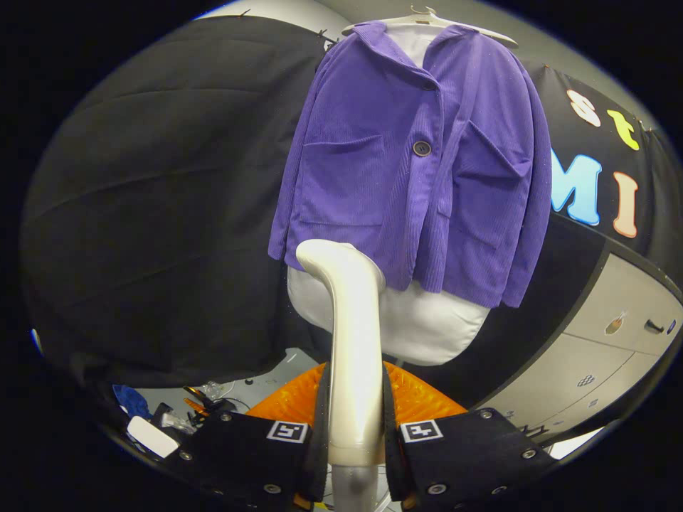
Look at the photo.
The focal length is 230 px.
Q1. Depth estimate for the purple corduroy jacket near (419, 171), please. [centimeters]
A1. 23.1 centimeters.

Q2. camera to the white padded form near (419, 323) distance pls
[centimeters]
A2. 26.2 centimeters.

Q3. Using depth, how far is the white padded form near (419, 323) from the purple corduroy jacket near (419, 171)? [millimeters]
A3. 205 millimeters.

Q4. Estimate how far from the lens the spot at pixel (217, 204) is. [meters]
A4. 0.701 meters.

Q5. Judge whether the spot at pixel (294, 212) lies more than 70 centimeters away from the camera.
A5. No.

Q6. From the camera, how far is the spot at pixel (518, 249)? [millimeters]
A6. 231 millimeters.

